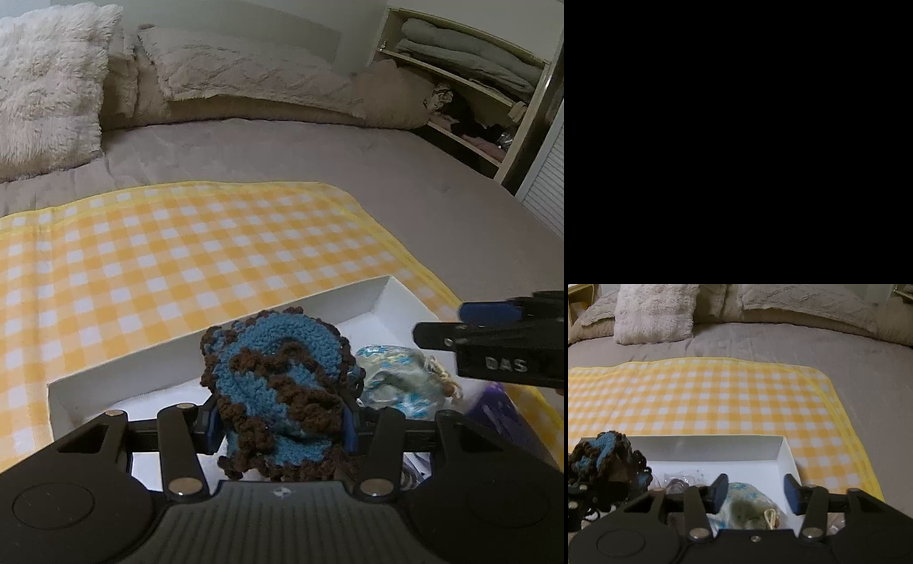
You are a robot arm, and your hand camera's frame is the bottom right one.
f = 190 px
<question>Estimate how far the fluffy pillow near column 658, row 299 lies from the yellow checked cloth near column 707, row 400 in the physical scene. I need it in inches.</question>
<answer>18.2 inches</answer>
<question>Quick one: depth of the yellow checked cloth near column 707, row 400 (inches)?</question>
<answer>14.6 inches</answer>
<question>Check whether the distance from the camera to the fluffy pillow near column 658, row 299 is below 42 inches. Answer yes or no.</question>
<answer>yes</answer>
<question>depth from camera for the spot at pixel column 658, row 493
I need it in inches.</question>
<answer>3.3 inches</answer>
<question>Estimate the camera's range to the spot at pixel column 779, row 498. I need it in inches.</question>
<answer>9.3 inches</answer>
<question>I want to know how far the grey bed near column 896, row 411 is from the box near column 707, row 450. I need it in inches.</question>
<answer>18.3 inches</answer>
